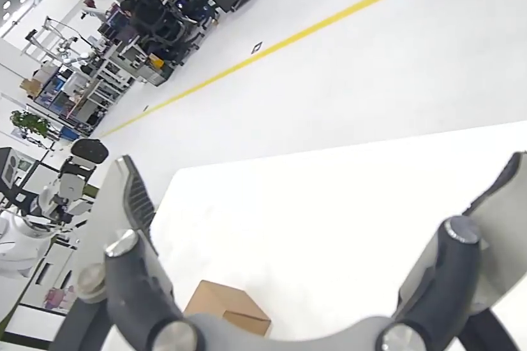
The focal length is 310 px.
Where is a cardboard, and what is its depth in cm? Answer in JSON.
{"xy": [225, 302], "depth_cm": 40.9}
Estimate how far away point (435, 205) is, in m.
0.36
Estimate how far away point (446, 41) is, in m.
1.37
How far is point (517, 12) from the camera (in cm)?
119.4
